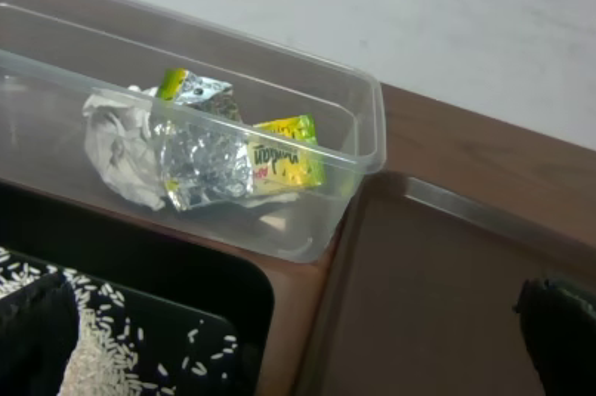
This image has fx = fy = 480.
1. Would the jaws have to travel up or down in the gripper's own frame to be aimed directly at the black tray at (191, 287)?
Down
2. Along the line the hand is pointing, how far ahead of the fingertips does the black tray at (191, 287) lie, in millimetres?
134 mm
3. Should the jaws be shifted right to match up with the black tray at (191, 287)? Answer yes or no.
No
